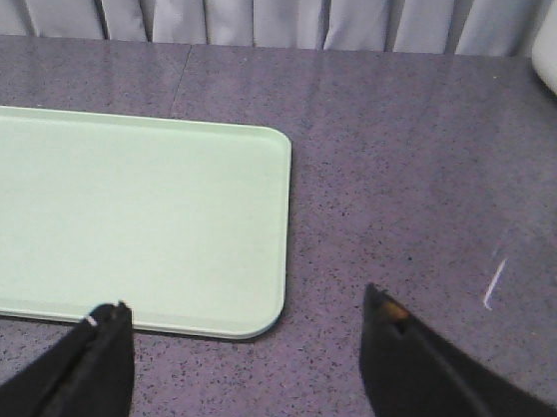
How should I move, left or right, to get my gripper in line with the tray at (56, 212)? left
how far in front of the tool tip is the tray, along the approach
Use cm. A rough figure will do. 31 cm
